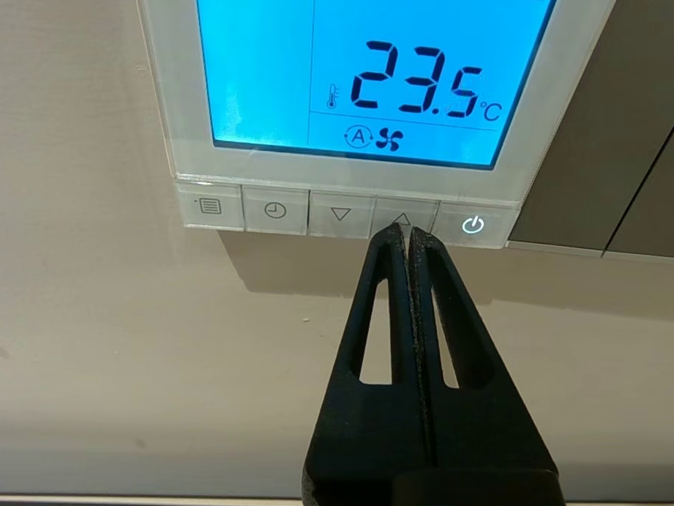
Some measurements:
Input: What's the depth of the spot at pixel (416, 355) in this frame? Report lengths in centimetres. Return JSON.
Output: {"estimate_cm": 8.9}
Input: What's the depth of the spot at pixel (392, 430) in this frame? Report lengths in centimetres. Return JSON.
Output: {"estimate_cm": 7.4}
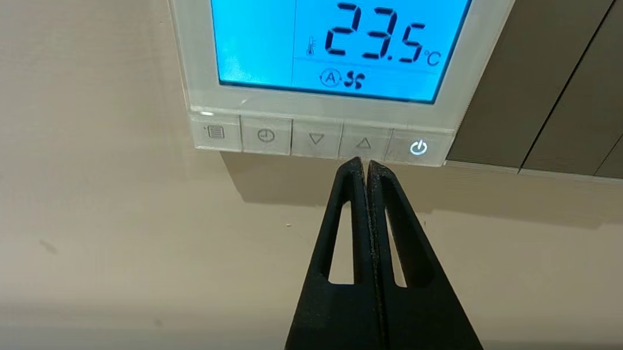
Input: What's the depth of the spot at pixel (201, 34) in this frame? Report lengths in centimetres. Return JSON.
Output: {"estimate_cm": 10.1}
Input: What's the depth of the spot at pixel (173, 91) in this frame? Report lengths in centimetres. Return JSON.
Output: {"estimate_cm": 13.6}
